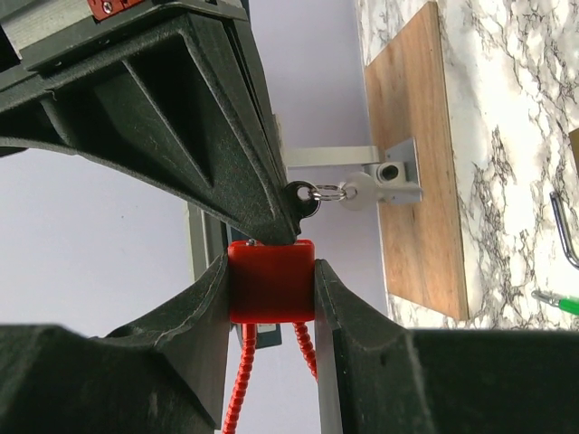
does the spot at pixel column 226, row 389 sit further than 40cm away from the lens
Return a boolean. true
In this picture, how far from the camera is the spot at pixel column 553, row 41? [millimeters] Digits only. 328
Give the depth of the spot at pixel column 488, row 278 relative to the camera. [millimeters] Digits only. 442
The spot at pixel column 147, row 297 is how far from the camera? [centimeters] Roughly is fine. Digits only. 64
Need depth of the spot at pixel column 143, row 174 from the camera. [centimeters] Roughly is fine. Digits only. 13
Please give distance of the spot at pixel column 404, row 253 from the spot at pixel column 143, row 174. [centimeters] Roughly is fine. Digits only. 55
